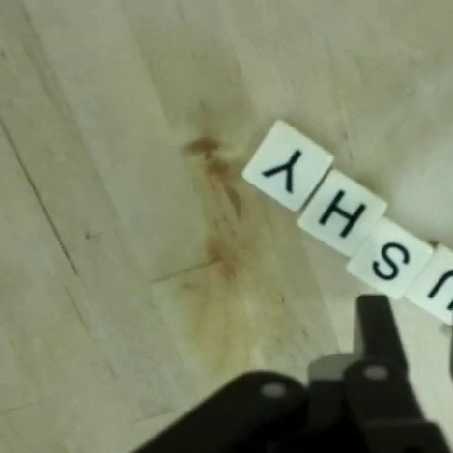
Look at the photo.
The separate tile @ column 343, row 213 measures 19 mm across.
